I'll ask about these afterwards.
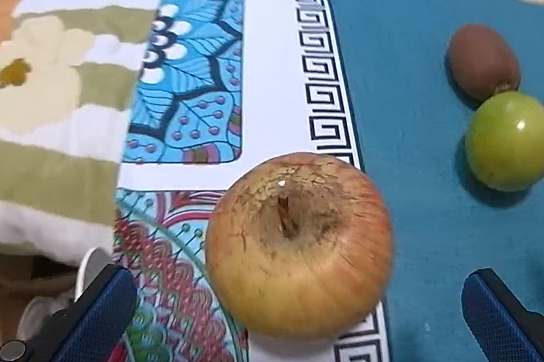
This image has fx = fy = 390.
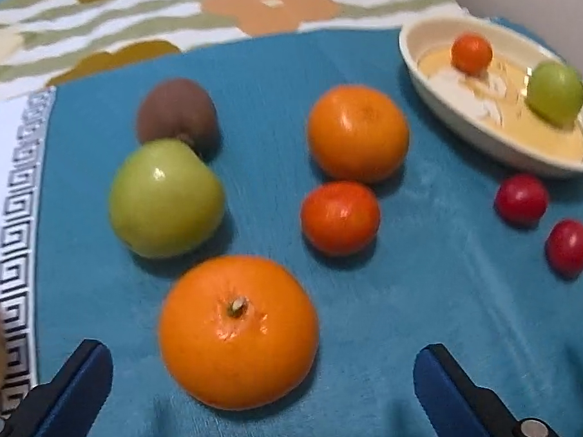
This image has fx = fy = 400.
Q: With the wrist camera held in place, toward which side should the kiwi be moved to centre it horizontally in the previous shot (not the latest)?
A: left
